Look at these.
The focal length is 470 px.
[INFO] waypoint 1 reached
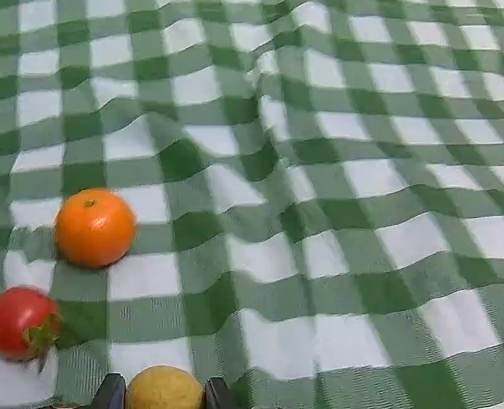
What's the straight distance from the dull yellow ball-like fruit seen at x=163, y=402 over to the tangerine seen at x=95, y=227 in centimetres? 10.5
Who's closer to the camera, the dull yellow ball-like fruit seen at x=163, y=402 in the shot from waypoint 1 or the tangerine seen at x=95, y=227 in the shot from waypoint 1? dull yellow ball-like fruit
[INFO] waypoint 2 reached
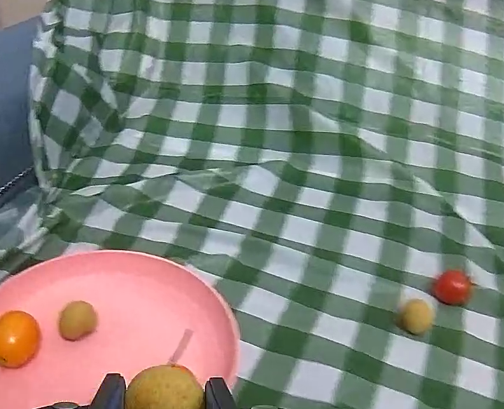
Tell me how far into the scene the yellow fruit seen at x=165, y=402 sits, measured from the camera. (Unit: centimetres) 12.2
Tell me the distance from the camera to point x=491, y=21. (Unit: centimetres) 53.3
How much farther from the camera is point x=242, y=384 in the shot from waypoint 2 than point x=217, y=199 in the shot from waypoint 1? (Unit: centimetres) 4.8
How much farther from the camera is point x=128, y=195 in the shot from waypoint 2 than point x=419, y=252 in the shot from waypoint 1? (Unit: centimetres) 23.4
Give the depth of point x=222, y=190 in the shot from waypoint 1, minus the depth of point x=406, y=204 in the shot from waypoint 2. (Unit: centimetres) -21.9
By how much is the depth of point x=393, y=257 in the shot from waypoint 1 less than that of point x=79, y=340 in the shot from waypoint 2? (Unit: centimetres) 8.3
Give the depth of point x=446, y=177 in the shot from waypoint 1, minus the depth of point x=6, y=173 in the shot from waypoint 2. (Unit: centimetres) -14.3
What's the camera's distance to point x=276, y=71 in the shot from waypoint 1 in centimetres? 33.7
